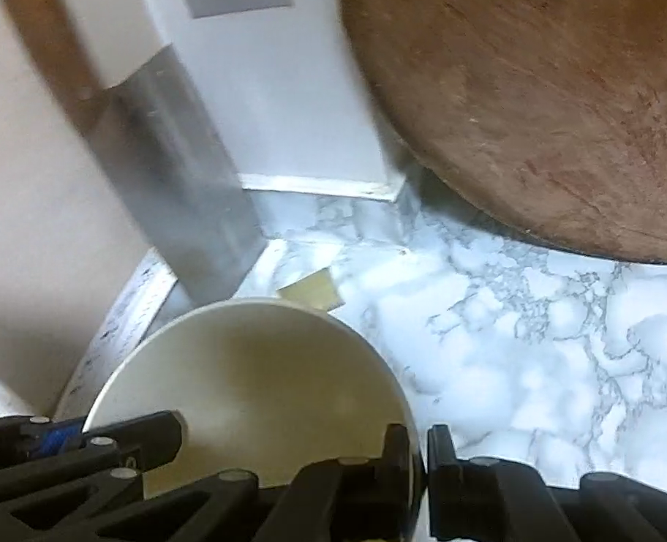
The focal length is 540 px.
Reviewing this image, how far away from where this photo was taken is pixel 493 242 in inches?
15.52

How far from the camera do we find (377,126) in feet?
1.13

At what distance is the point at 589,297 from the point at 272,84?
25.6 centimetres

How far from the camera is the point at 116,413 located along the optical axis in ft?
0.53

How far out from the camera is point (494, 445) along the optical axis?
29.4cm

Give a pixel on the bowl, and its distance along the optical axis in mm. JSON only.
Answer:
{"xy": [253, 382], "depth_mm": 180}

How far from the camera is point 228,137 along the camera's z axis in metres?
0.40

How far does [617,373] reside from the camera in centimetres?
30.0

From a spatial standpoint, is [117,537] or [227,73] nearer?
[117,537]

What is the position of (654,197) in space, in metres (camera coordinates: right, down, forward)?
(0.198, -0.049, 0.297)

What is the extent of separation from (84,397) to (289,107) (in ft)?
0.76

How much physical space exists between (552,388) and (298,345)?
7.99 inches

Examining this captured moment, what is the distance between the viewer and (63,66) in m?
0.26

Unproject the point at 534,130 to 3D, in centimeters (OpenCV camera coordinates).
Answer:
(11.2, -8.2, 28.9)

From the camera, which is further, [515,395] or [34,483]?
[515,395]

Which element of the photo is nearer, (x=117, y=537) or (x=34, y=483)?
(x=117, y=537)

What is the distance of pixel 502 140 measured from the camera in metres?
0.30

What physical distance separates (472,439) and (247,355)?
17.8 cm
